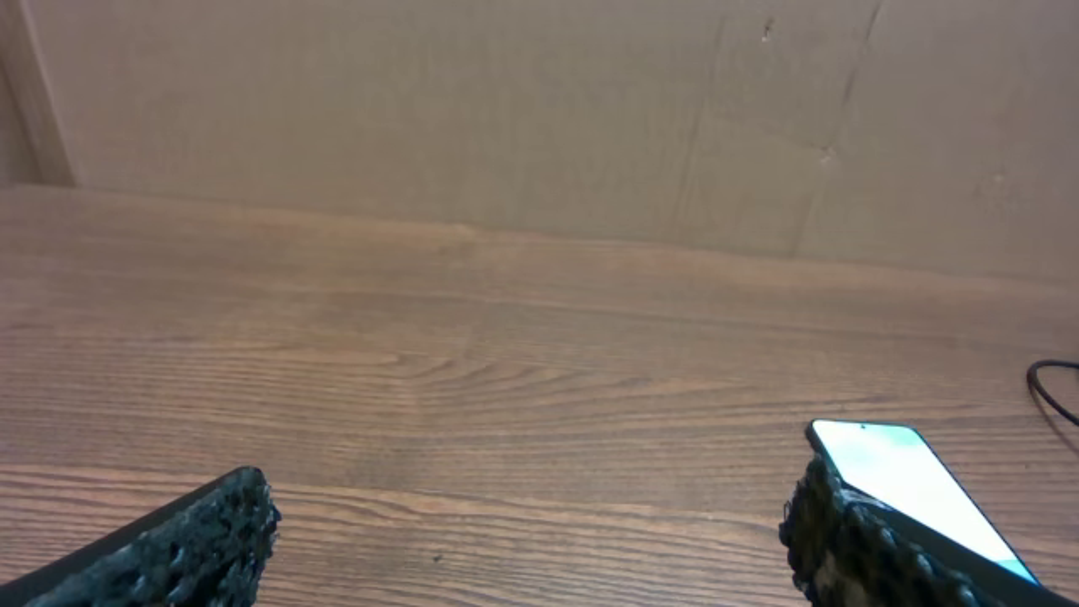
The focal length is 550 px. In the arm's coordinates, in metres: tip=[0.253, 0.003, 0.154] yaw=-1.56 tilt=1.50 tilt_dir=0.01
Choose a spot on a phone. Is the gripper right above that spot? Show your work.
Phone: at (885, 462)
Where the gripper would land: below the image
Gap right in the image ≈ 0.237 m
Gap up in the image ≈ 0.183 m
Image right, in the arm's axes = (cos(yaw), sin(yaw)) = (cos(-1.56), sin(-1.56)) = (0.011, -1.000)
Image up, in the arm's axes = (-sin(yaw), cos(yaw)) = (1.000, 0.011)
Move = gap right * image right + gap up * image up = 0.237 * (0.011, -1.000) + 0.183 * (1.000, 0.011) = (0.186, -0.235) m
New position = tip + move = (0.253, 0.003) + (0.186, -0.235) = (0.439, -0.232) m
Distance to move = sqrt(0.186^2 + (-0.235)^2) = 0.300 m
Lined up (within 0.02 m)? 0.300 >= 0.02, so no
